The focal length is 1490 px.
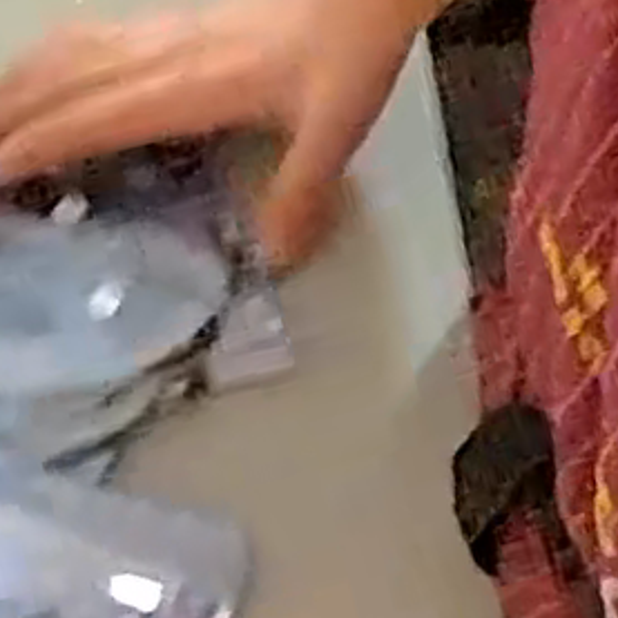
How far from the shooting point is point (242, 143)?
55.0 cm

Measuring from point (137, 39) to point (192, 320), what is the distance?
10.5 centimetres

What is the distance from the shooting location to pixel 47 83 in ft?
1.832

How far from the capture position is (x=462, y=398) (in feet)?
1.773

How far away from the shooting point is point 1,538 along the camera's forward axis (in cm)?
50.1

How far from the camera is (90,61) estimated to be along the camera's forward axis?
1.831 feet

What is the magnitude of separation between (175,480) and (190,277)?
7.7 cm

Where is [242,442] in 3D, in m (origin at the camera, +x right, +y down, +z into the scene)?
(-0.024, 0.048, 0.528)

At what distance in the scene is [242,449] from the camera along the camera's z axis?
527mm

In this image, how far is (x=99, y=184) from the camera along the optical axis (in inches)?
21.93

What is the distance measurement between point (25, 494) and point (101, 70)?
15.8 cm

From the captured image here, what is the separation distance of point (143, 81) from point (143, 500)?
5.92 inches

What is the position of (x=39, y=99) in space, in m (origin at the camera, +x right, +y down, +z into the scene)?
(-0.099, -0.077, 0.556)

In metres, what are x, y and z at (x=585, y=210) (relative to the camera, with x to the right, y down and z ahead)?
(0.062, -0.022, 0.339)

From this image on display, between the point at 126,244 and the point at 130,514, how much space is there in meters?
0.103

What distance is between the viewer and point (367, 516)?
20.73 inches

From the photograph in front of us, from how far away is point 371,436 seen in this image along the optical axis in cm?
53.4

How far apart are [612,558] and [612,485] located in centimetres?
2.2
